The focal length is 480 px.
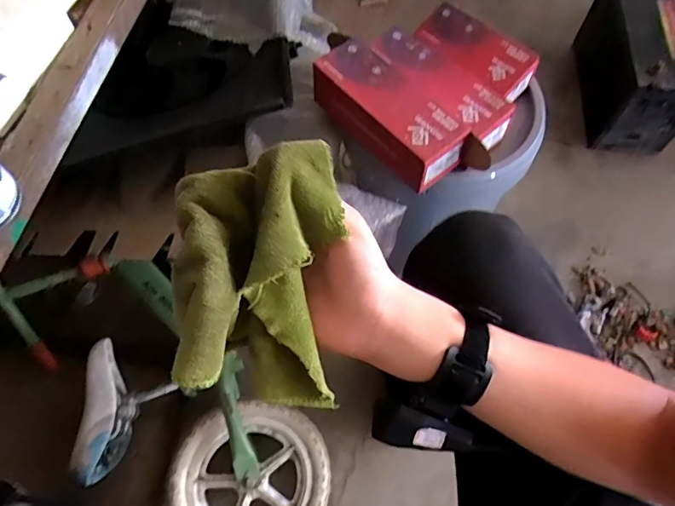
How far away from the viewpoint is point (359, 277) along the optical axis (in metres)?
0.30

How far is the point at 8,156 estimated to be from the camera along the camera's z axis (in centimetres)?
41.6

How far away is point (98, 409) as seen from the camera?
0.79 meters

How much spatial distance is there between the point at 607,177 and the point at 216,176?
3.225 ft

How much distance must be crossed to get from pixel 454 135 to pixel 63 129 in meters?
0.43

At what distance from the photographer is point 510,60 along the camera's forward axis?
65.6 cm

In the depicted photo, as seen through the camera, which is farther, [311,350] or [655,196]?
[655,196]

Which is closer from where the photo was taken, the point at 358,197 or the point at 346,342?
the point at 346,342

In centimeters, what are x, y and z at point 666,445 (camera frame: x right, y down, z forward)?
(23.0, 13.4, 33.6)

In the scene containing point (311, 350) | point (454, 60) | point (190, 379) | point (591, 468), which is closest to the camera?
point (190, 379)

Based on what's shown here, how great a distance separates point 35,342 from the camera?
0.86m

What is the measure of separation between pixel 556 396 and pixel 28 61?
517 mm

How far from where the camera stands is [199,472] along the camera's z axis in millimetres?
773

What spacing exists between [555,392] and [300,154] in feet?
0.79

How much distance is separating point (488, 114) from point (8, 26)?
524mm

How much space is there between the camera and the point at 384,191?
73.8 cm

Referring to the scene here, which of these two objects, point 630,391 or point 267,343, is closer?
point 267,343

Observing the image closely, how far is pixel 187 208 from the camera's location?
0.27 meters

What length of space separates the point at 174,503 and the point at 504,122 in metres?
0.75

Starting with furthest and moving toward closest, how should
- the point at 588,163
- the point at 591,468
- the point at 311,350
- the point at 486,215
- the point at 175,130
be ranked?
1. the point at 588,163
2. the point at 175,130
3. the point at 486,215
4. the point at 591,468
5. the point at 311,350

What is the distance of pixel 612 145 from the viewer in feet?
3.42

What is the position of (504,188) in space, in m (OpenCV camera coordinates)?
(0.239, -0.092, 0.688)

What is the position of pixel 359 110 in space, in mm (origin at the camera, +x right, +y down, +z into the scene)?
(29, -188, 634)
